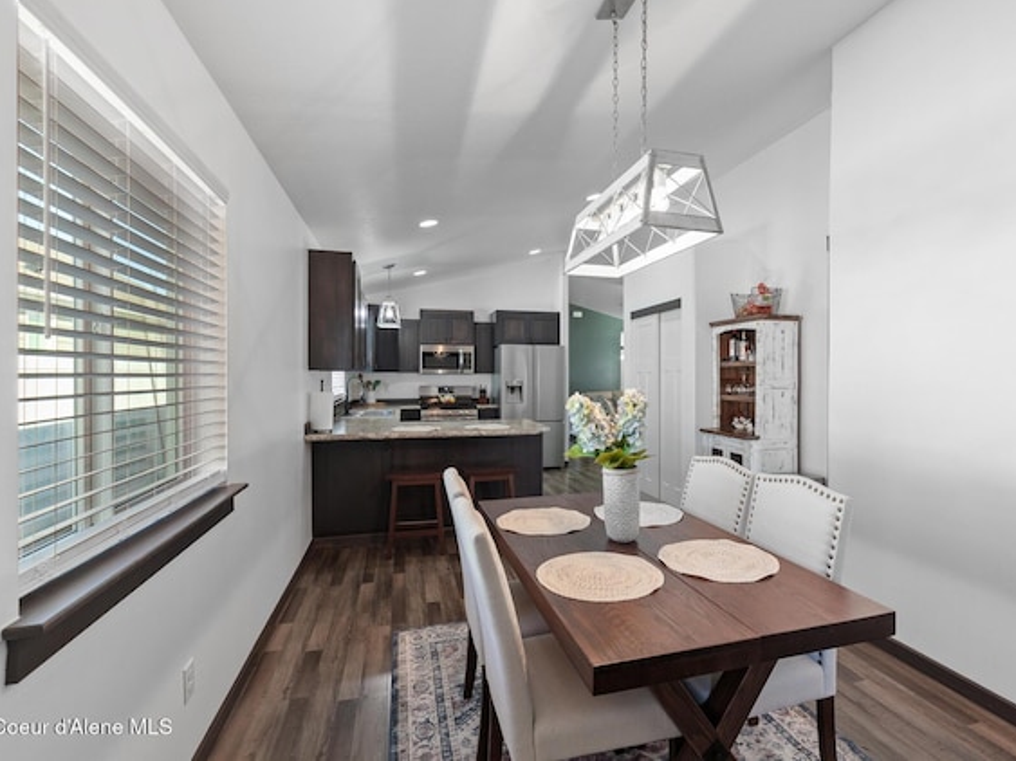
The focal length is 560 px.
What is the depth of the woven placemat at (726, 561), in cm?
178.7
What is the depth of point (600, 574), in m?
1.650
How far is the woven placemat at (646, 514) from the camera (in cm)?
235.2
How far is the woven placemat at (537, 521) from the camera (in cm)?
225.2
